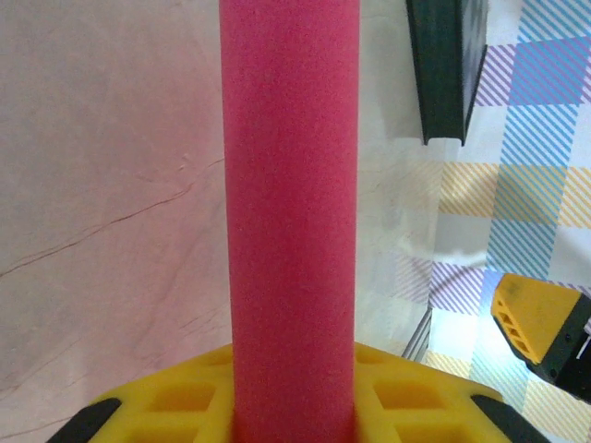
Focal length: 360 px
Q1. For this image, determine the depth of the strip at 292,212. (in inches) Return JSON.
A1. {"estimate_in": 2.0}

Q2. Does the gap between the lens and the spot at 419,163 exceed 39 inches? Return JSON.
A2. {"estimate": false}

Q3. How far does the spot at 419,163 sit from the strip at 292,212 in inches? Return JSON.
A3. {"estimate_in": 16.1}

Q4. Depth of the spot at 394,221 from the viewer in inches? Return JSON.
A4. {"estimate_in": 14.4}

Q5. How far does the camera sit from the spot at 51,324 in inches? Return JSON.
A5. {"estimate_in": 3.7}

